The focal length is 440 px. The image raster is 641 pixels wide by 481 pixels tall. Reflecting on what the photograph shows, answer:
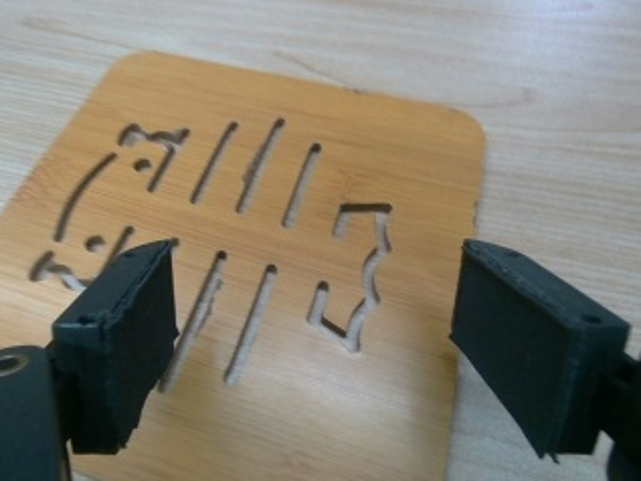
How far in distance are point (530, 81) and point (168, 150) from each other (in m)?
0.135

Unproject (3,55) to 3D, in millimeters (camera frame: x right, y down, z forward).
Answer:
(-133, -78, 171)

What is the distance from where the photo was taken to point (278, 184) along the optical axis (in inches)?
5.57

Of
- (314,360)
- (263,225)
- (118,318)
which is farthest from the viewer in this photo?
(263,225)

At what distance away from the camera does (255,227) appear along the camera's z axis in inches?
5.25

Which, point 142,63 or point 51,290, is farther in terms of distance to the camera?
point 142,63

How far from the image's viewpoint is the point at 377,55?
17.6 cm

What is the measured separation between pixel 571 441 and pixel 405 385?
44 mm

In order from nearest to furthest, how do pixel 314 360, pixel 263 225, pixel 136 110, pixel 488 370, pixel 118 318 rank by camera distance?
pixel 118 318
pixel 488 370
pixel 314 360
pixel 263 225
pixel 136 110

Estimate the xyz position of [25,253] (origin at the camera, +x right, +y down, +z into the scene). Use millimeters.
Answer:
(-89, 4, 124)

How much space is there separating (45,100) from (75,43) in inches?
1.35

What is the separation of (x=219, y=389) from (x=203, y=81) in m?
0.113

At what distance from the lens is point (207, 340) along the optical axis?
0.114 m

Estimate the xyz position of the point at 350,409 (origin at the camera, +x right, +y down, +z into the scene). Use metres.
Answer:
(0.007, 0.041, 0.108)

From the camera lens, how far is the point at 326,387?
111 millimetres

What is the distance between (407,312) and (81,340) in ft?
0.277

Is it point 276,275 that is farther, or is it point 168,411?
point 276,275

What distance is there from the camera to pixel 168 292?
8.8cm

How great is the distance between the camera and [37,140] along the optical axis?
0.149m

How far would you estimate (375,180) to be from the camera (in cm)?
14.3

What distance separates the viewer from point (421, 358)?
4.53 inches

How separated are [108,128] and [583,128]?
166 mm
